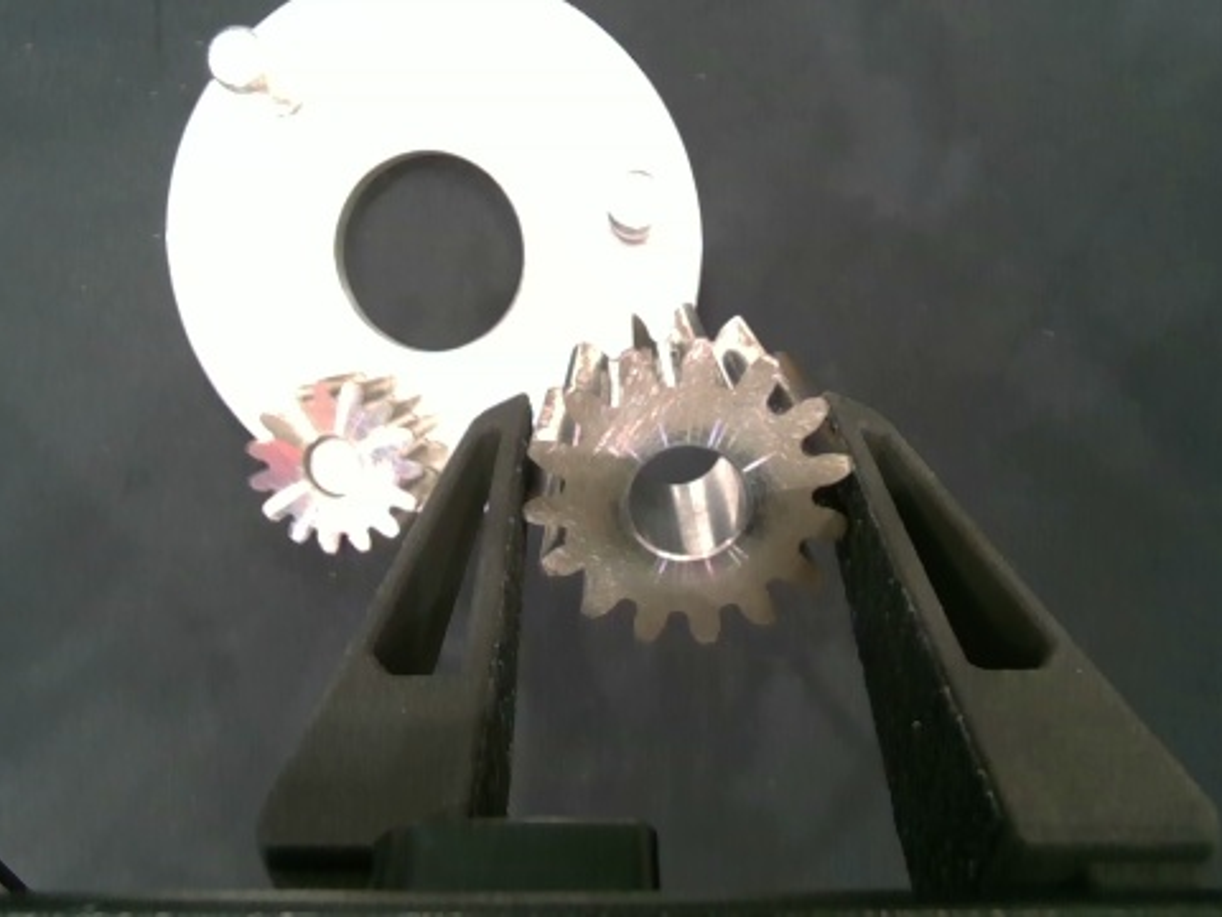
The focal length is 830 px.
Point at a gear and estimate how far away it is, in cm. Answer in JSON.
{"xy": [678, 536], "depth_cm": 11.2}
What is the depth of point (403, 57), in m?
0.207
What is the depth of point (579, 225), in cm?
21.1
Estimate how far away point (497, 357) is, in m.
0.218
